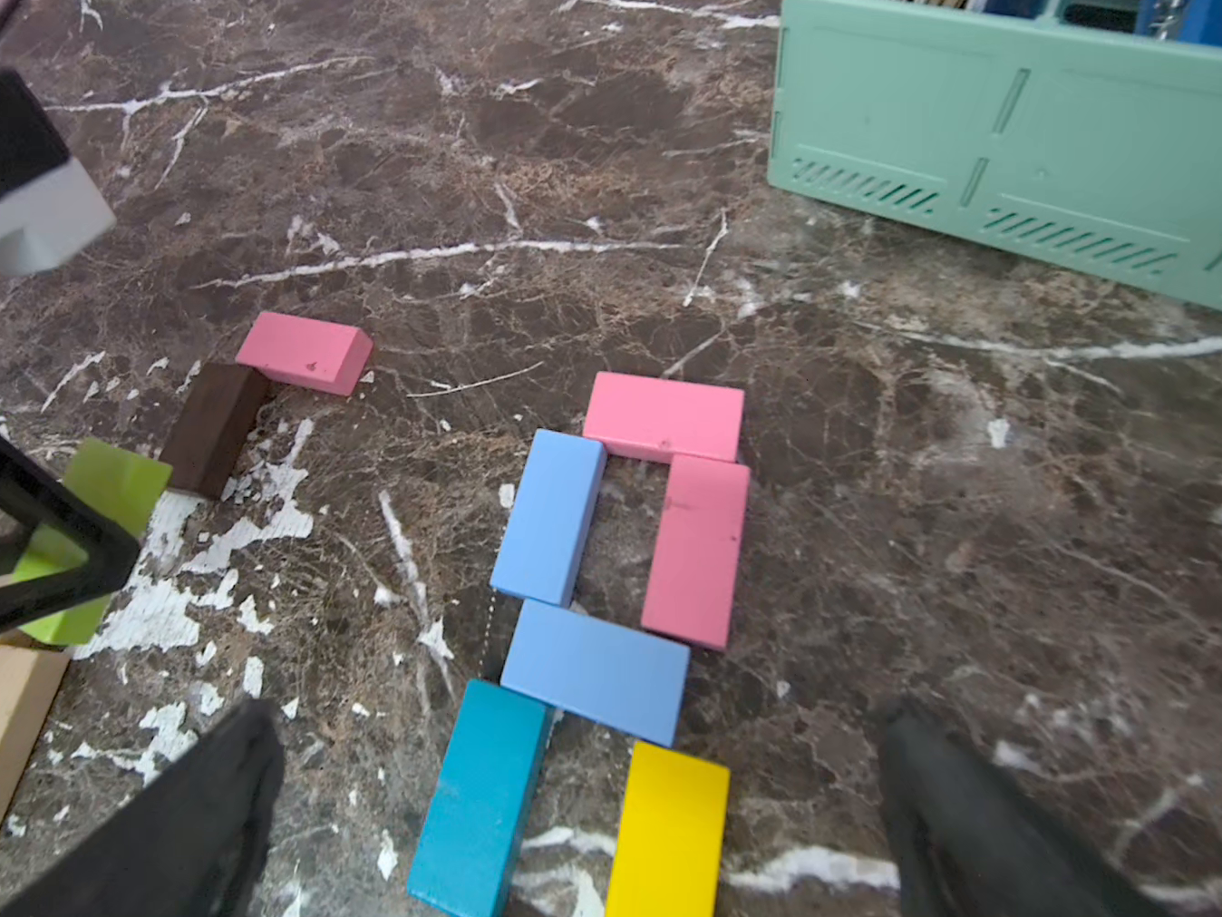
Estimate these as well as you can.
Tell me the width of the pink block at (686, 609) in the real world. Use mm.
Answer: Something like 29 mm.
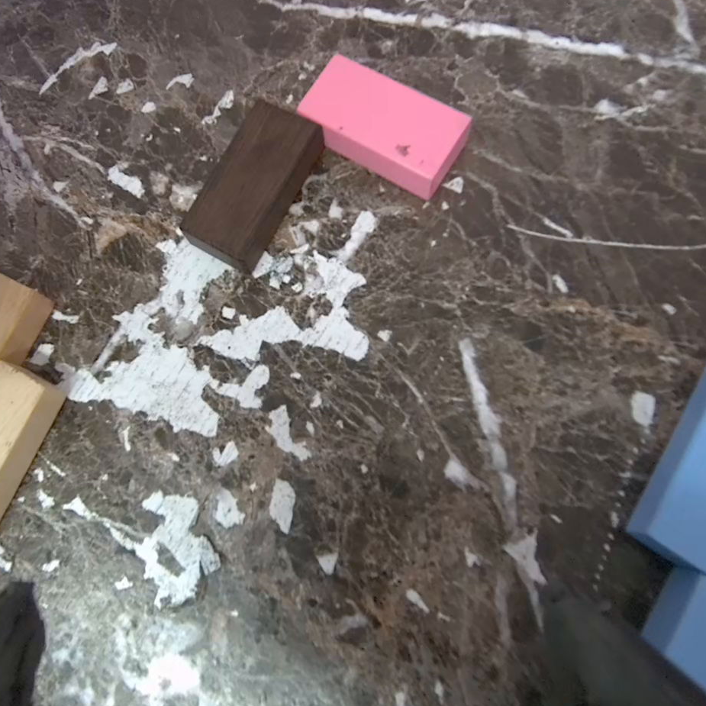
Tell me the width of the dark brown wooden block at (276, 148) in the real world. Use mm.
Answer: Something like 32 mm.
